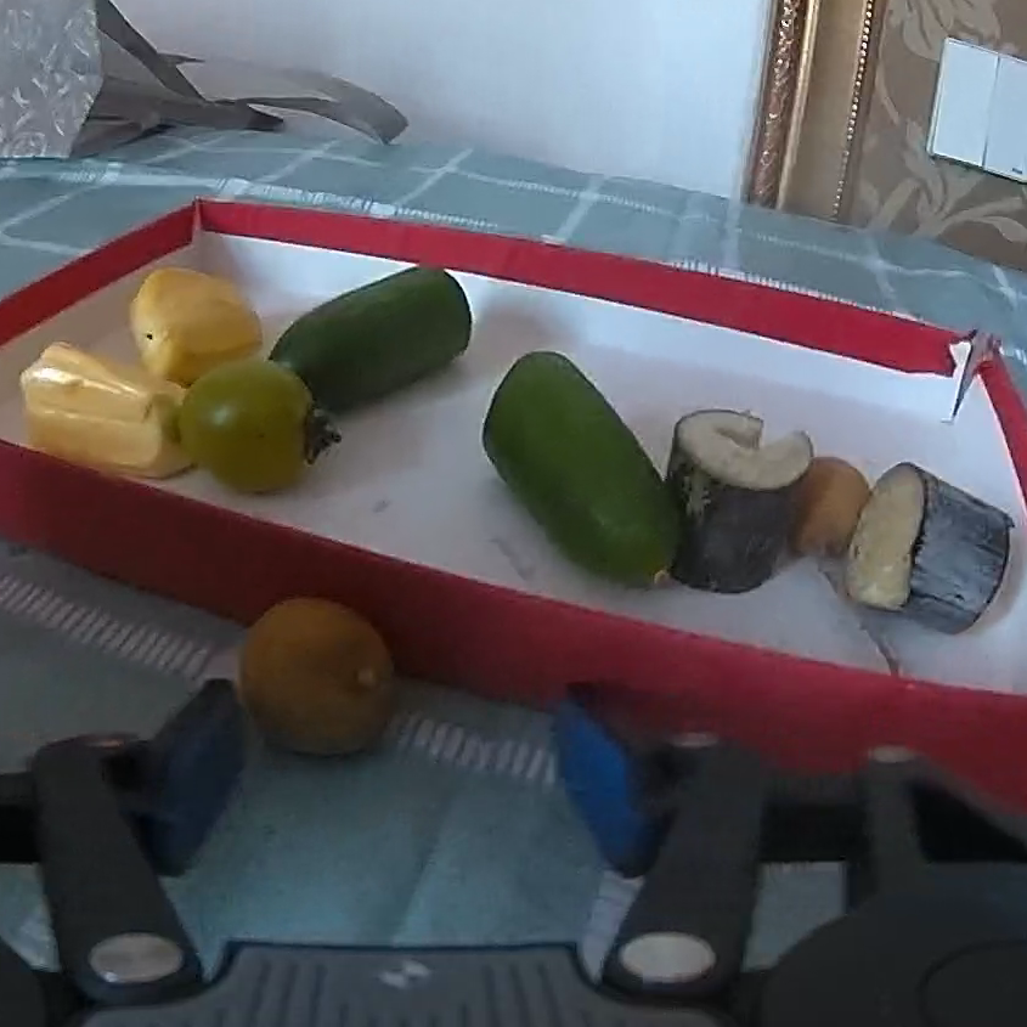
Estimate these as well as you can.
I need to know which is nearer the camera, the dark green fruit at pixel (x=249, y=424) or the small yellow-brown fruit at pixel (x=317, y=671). The small yellow-brown fruit is closest.
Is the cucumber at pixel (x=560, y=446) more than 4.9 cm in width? No
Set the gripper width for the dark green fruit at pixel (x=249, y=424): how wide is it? It measures about 3.6 cm.
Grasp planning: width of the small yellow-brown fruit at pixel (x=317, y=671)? Somewhere near 2.9 cm.
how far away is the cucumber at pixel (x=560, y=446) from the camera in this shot About 21.9 cm.
